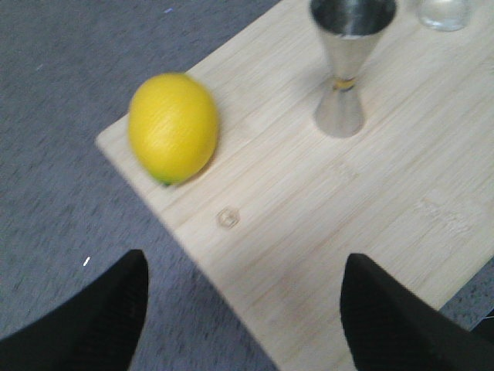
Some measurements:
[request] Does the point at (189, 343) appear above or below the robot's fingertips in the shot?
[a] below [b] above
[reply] [a] below
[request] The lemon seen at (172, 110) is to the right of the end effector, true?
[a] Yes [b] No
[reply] [b] No
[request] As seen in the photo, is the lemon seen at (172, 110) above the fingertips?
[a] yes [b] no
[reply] [a] yes
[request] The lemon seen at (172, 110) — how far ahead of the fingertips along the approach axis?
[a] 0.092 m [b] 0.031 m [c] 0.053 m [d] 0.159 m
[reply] [d] 0.159 m
